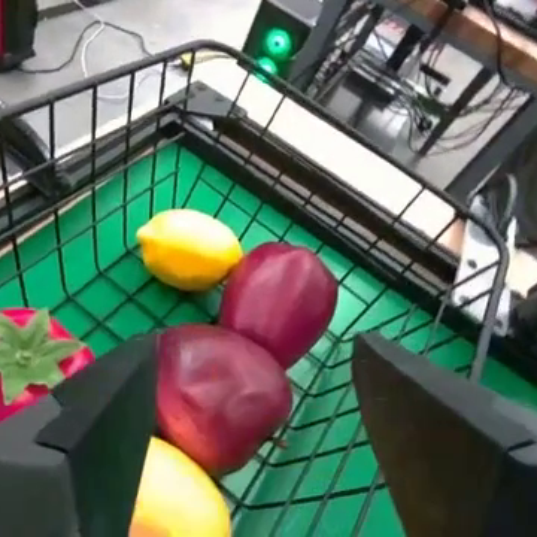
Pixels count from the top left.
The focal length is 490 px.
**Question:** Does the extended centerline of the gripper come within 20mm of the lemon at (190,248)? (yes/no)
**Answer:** no

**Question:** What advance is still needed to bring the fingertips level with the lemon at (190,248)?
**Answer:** 0.191m

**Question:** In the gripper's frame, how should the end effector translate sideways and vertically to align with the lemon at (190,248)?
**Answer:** left by 0.028m, down by 0.032m

